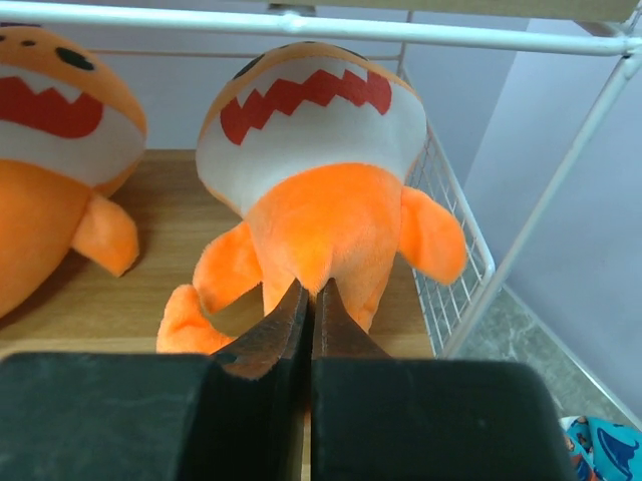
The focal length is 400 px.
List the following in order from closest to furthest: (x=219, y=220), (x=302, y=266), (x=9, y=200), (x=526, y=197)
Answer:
(x=302, y=266), (x=9, y=200), (x=219, y=220), (x=526, y=197)

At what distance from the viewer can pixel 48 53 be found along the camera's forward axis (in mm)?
205

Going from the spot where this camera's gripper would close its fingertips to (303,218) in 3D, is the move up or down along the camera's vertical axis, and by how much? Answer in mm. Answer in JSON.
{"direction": "up", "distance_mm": 25}

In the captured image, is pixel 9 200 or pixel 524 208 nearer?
pixel 9 200

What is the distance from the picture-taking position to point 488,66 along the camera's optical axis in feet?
1.551

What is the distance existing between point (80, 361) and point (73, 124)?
212 mm

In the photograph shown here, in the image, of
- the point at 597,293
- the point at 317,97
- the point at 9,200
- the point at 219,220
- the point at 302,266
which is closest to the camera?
the point at 302,266

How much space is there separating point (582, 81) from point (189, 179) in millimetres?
415

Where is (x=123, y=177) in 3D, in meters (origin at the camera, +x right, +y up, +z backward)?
(-0.126, 0.037, -0.241)

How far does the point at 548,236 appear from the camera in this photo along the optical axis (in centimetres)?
51.0

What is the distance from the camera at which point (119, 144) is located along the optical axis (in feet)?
0.744

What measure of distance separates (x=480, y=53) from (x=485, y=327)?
334 mm

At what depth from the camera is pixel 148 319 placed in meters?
0.200

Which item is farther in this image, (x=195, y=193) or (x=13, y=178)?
(x=195, y=193)

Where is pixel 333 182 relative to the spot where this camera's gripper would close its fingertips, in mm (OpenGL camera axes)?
(7, 39, 0)

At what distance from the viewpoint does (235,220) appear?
255 mm

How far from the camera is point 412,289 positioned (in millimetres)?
221

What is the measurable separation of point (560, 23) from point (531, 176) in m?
0.177

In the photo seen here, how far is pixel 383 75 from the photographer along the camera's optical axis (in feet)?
0.543

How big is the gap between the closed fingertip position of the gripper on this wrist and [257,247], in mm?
28

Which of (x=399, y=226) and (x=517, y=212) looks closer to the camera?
(x=399, y=226)

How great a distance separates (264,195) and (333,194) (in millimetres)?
29

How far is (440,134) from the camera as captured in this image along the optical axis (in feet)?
1.712

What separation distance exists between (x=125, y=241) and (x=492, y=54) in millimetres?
449

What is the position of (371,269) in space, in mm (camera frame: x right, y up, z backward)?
(16, -11, -145)

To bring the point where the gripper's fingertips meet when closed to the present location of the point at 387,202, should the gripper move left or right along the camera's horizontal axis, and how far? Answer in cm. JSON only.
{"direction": "right", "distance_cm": 2.8}

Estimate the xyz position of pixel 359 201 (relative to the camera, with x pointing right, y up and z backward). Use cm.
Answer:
(1.1, 1.4, -14.6)
